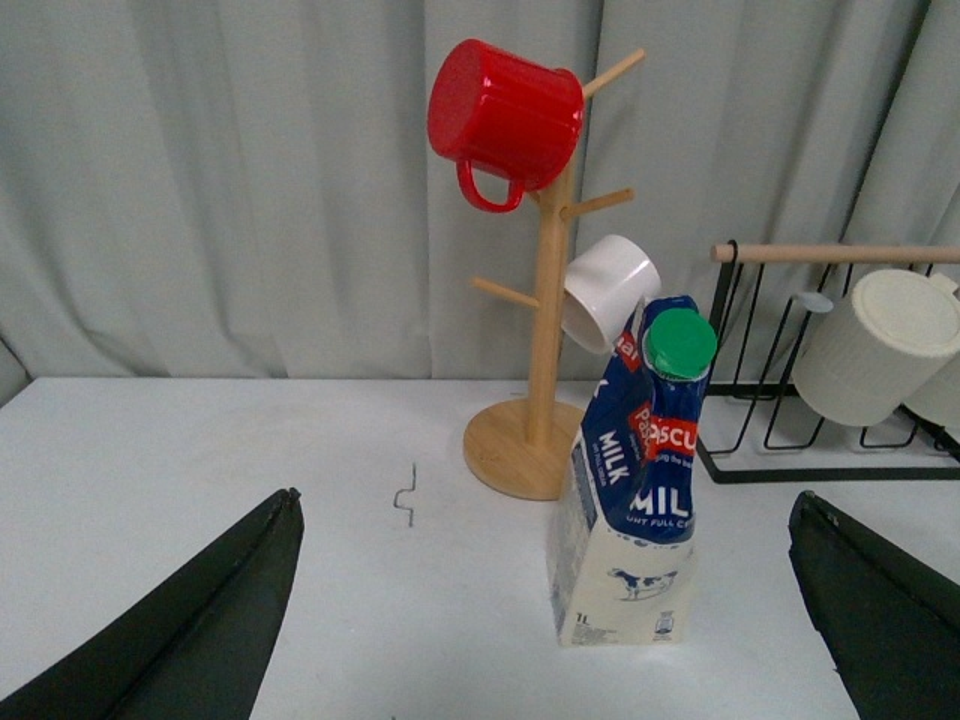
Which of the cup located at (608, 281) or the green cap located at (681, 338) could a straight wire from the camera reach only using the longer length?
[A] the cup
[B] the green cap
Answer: [A] the cup
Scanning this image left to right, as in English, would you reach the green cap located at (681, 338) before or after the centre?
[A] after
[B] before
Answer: [A] after
